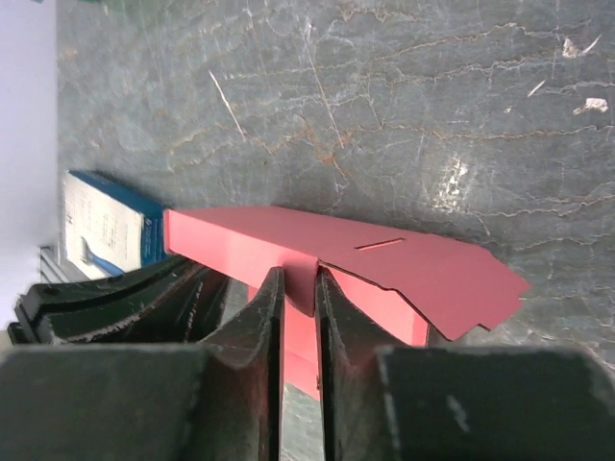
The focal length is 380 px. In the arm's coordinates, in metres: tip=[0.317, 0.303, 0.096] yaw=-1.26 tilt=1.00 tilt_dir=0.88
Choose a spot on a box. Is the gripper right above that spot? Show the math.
Box: pixel (111, 225)
Where the gripper would land: (300, 277)
Gap right in the picture ≈ -0.287 m
Gap up in the picture ≈ 0.004 m
Picture right, in the arm's axes = (cos(yaw), sin(yaw)) = (cos(-1.26), sin(-1.26)) = (0.306, -0.952)
Picture up, in the arm's axes = (-sin(yaw), cos(yaw)) = (0.952, 0.306)
Move = gap right × picture right + gap up × picture up = -0.287 × (0.306, -0.952) + 0.004 × (0.952, 0.306) = (-0.084, 0.274) m
Goal = tip + move = (0.317, 0.303) + (-0.084, 0.274) = (0.233, 0.577) m
Length of the move = √((-0.084)² + 0.274²) = 0.287 m
Lined up (within 0.02 m)? 0.287 ≥ 0.02, so no
